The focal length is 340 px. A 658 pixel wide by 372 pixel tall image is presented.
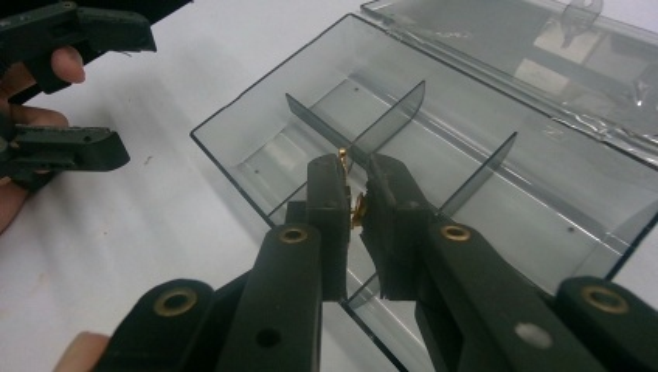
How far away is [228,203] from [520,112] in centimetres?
16.9

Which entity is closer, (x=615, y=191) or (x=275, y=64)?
(x=615, y=191)

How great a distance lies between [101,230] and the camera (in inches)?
8.66

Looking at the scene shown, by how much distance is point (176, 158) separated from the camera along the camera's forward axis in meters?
0.238

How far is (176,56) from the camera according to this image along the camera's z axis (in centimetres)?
29.6

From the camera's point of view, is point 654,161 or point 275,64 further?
point 275,64

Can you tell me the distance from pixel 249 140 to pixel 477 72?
13.7cm

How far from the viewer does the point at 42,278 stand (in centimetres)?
21.1

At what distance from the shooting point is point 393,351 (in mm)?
154

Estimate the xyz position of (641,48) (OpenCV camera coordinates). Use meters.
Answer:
(0.192, -0.084, 0.206)

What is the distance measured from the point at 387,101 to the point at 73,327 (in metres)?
0.233

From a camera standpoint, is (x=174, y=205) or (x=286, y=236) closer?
(x=286, y=236)

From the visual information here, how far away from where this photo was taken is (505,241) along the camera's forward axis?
0.552 ft

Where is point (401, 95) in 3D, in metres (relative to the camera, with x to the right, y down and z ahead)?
(0.048, -0.060, 0.224)

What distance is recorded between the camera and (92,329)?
0.188 metres

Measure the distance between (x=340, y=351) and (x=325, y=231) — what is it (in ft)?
0.340

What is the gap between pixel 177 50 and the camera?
0.982ft

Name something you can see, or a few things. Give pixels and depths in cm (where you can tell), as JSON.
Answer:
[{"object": "divider", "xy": [388, 123], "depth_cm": 19.7}, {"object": "clear box", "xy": [256, 129]}]
